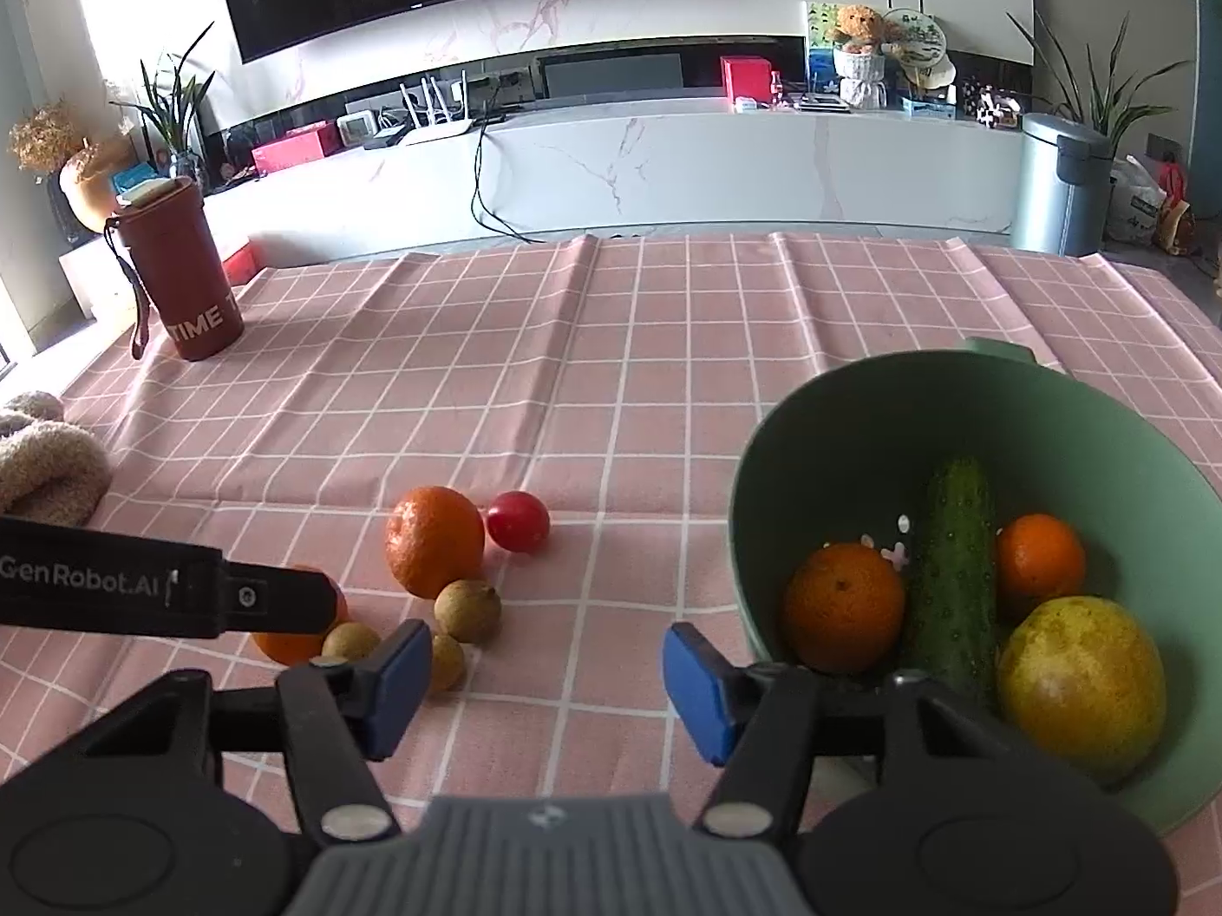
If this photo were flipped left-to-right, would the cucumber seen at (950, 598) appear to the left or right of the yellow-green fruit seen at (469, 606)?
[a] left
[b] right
a
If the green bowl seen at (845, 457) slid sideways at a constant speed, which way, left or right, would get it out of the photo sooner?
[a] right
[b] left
a
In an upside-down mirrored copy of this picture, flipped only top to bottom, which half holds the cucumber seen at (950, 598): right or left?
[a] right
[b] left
a
